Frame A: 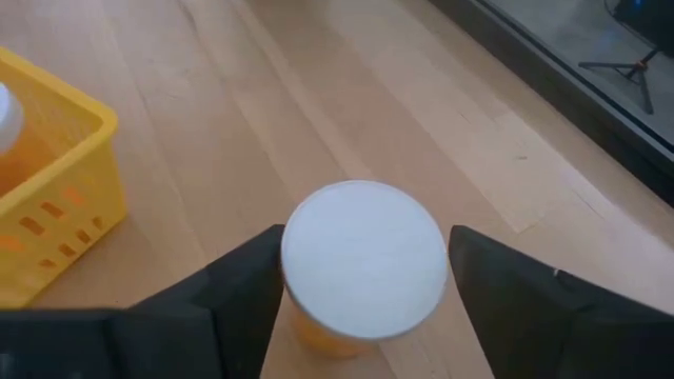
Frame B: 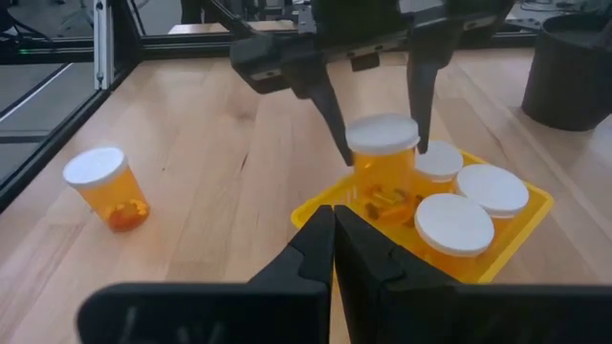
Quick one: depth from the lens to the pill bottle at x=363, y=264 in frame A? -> 93 mm
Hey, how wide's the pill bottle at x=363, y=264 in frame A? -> 45 mm
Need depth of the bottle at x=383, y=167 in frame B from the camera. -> 199 mm
